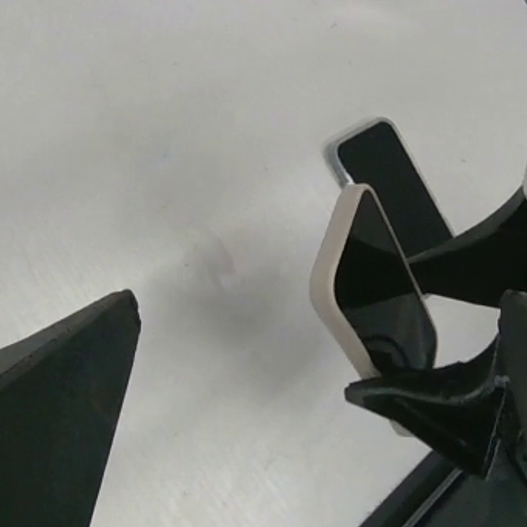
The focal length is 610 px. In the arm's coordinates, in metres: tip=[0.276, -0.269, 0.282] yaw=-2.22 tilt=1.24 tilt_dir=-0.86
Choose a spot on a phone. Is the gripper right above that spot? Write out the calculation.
Phone: at (371, 155)
Where the gripper would land: (91, 374)
Offset right in the picture ≈ 0.203 m
Offset up in the picture ≈ 0.186 m
Picture right, in the arm's axes = (cos(yaw), sin(yaw)) = (cos(-2.22), sin(-2.22)) = (-0.605, -0.797)
Picture up, in the arm's axes = (-sin(yaw), cos(yaw)) = (0.797, -0.605)
Move = offset right × picture right + offset up × picture up = 0.203 × (-0.605, -0.797) + 0.186 × (0.797, -0.605) = (0.025, -0.274) m
Target = tip + move = (0.276, -0.269) + (0.025, -0.274) = (0.301, -0.543) m
Distance to move = √(0.025² + (-0.274)²) = 0.275 m
Lined up (within 0.02 m)? 0.275 ≥ 0.02, so no
